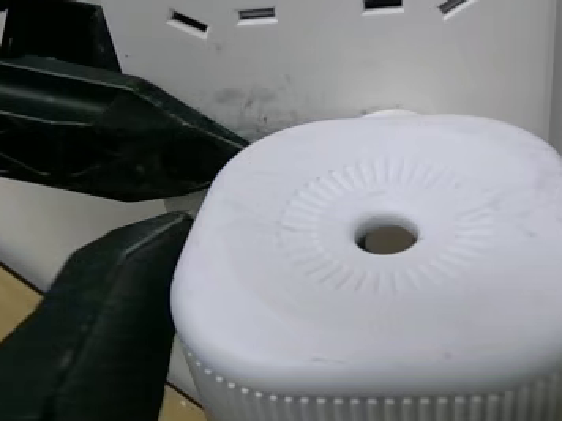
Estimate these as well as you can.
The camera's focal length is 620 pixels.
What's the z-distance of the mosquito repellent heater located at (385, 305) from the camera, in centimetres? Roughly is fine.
I'd estimate 7 cm.
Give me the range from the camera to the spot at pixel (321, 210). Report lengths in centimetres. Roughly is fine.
9 cm, roughly.
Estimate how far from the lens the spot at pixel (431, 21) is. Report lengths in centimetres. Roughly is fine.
I'd say 10 cm.
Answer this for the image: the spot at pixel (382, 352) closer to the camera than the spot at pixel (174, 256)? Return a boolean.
true
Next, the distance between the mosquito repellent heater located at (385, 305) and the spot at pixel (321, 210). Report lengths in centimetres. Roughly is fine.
Around 2 cm, point to point.
